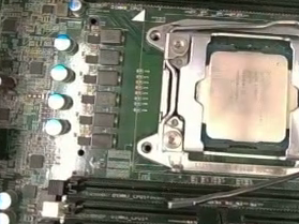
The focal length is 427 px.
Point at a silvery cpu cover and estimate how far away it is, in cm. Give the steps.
Pixel: (187, 84)
Opposite edges: (239, 174), (245, 25)
Span in the image = sqrt((245 - 239)**2 + (174 - 25)**2) = 149 px
Physical span ~ 7.4 cm
Depth = focal length * physical span / span in the image = 427 * 7.4 / 149 = 21.2 cm
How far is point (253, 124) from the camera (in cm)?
20.3
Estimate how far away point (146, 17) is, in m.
0.217
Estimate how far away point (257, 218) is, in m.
0.203
